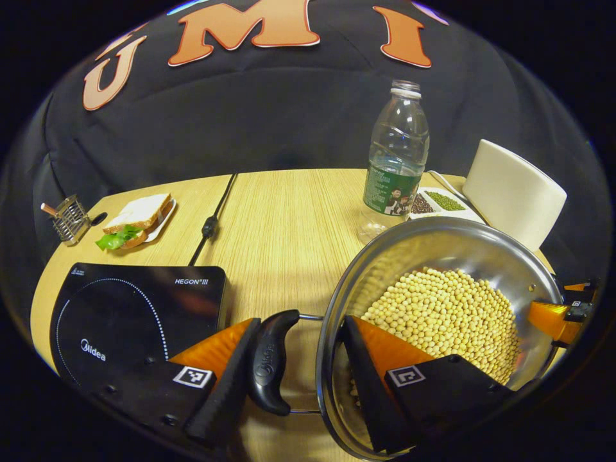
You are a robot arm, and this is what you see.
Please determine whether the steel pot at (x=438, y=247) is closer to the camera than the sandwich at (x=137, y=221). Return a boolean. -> true
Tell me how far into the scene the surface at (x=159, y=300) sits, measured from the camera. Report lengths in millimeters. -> 130 mm
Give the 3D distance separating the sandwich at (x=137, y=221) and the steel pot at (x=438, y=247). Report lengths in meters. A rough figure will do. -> 0.40 m
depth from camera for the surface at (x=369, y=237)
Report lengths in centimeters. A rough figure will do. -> 23 cm
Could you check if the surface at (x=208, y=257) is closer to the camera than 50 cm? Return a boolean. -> true
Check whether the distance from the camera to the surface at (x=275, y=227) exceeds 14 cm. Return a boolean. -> true
